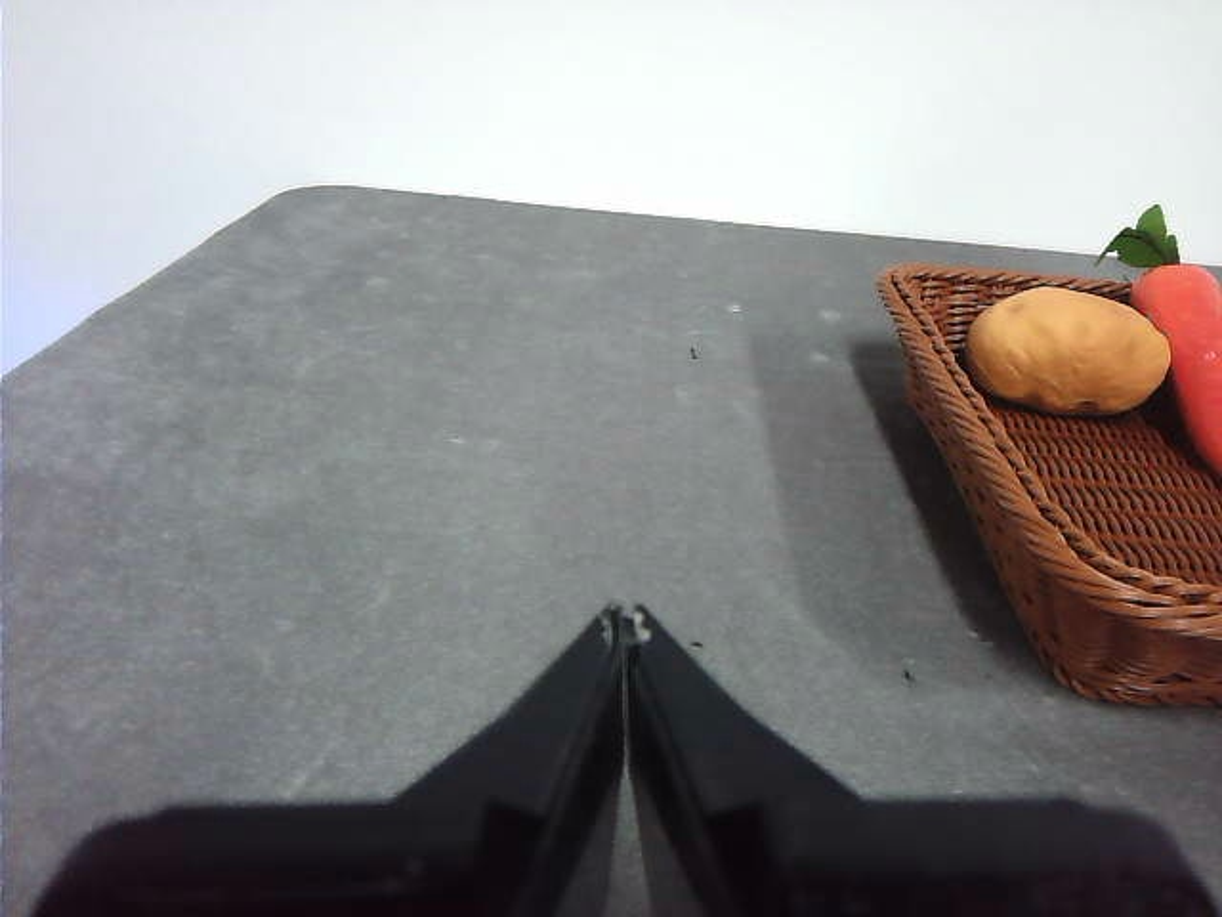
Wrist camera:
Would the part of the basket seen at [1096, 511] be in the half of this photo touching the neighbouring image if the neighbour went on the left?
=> no
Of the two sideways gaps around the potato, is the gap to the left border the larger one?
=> yes
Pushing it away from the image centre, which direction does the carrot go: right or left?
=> right
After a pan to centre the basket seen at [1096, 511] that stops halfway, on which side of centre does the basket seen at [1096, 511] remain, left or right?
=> right
